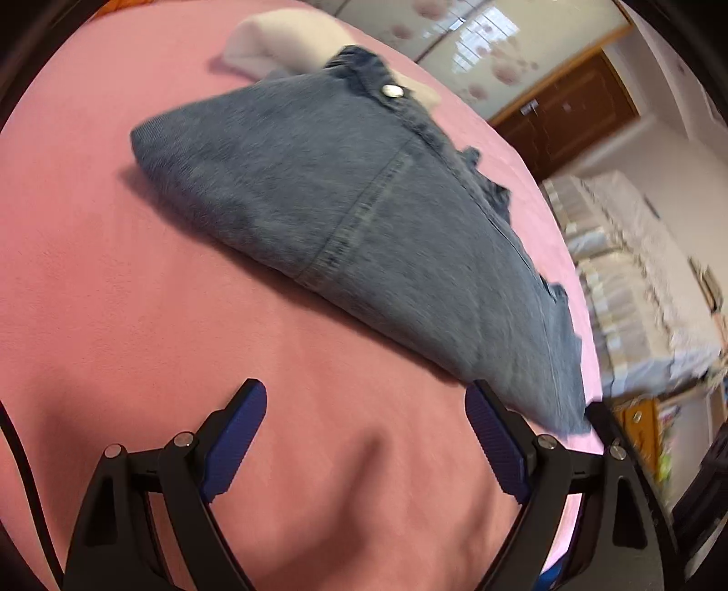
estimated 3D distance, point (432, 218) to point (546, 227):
693mm
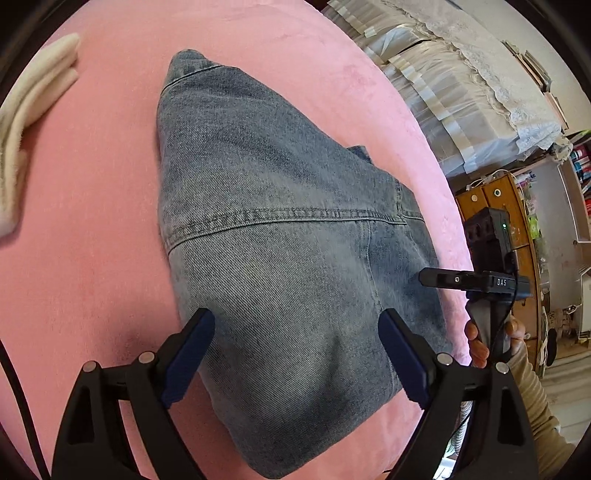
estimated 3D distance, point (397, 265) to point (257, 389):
171mm
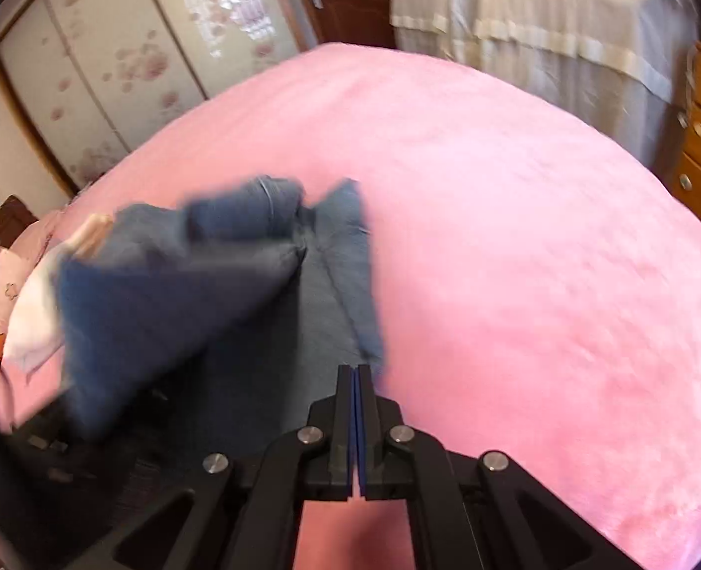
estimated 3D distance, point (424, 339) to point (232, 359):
117mm
